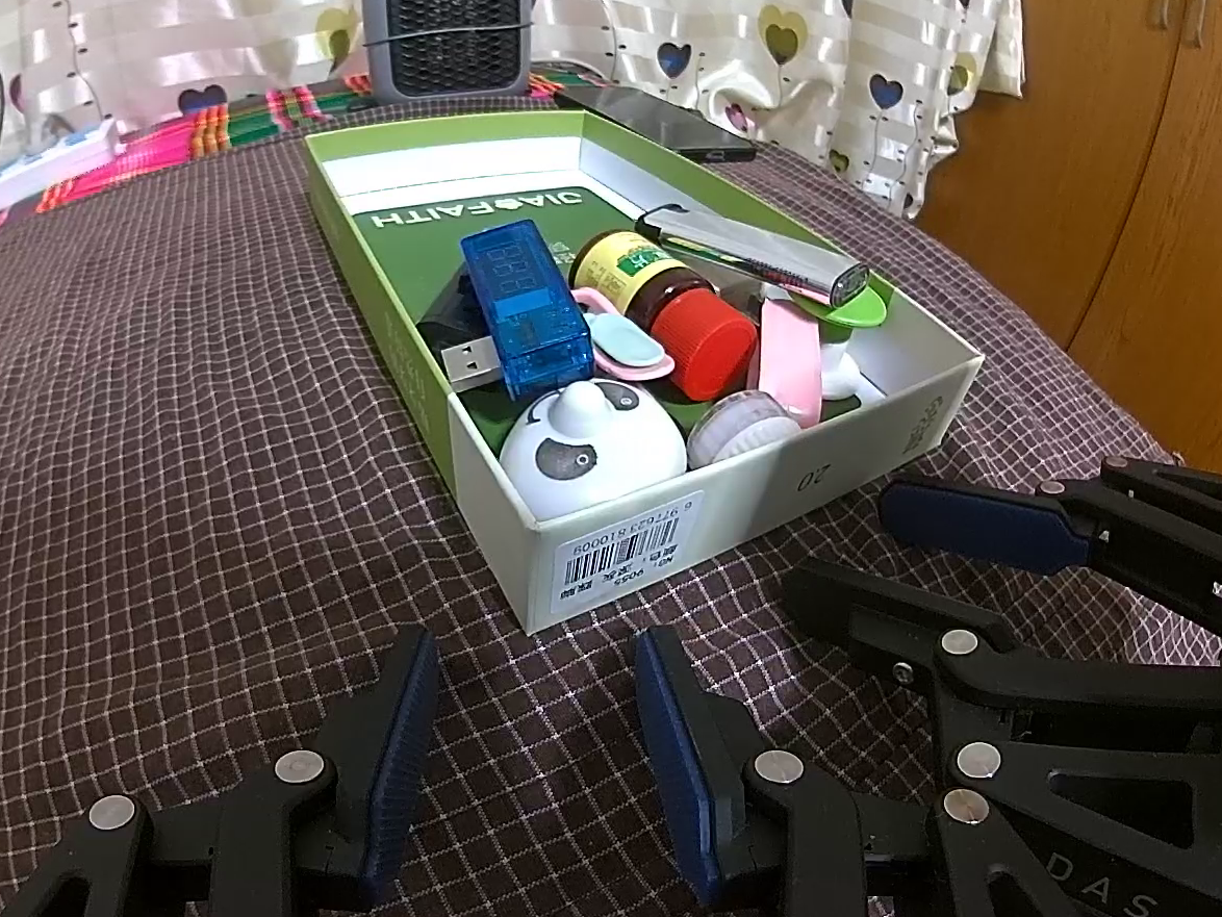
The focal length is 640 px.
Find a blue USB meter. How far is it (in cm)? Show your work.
Position in the image: (536, 324)
Edges: (486, 321), (570, 292)
Apparent span = √((570 − 486)² + (321 − 292)²) = 89 px
True span ≈ 2.1 cm
Depth = focal length × true span / apparent span = 640 × 2.1 / 89 = 15.1 cm
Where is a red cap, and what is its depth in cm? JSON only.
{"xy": [710, 342], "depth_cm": 15.9}
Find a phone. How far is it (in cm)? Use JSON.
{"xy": [629, 107], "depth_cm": 39.4}
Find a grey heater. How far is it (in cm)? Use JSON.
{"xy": [443, 4], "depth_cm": 34.4}
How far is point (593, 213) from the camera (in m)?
0.270
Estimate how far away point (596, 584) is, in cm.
12.4
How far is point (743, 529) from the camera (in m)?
0.139
